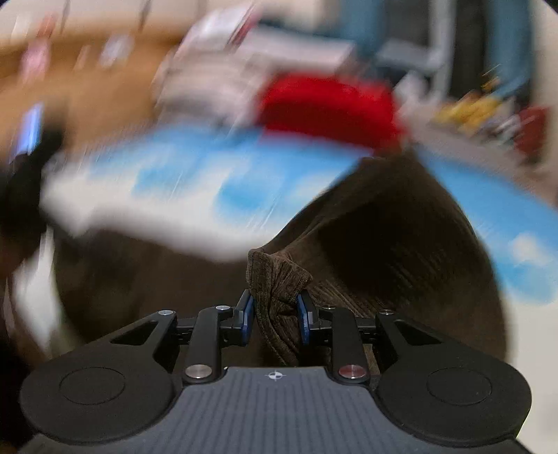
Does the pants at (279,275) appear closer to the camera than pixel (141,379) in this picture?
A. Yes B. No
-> B
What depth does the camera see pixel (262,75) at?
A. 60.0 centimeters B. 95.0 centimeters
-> B
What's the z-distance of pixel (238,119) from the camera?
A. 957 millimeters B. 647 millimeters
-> A
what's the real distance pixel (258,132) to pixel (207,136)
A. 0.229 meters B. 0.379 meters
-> A
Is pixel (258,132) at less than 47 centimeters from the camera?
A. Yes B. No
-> B
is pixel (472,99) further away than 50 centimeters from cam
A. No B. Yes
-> B
